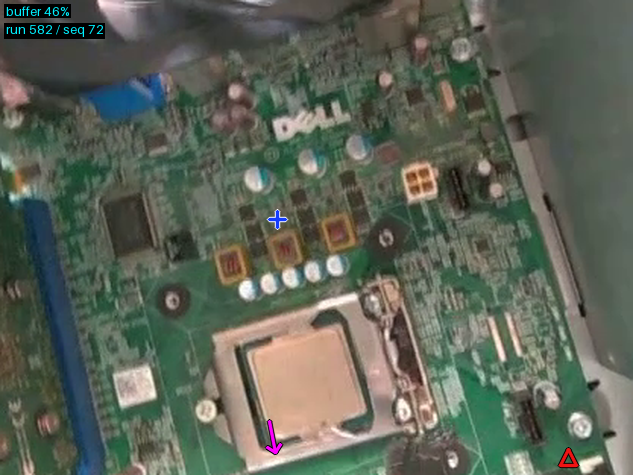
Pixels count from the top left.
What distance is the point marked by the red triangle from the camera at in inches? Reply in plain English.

The z-distance from the camera to the point marked by the red triangle is 7.5 in.

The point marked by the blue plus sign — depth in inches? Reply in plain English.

The camera sees the point marked by the blue plus sign at a depth of 8.1 in.

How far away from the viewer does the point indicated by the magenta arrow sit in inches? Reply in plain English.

The estimated depth of the point indicated by the magenta arrow from the camera is 7.8 in.

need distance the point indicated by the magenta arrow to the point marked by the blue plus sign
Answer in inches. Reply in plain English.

Straight-line distance, the point indicated by the magenta arrow to the point marked by the blue plus sign: 3.0 in.

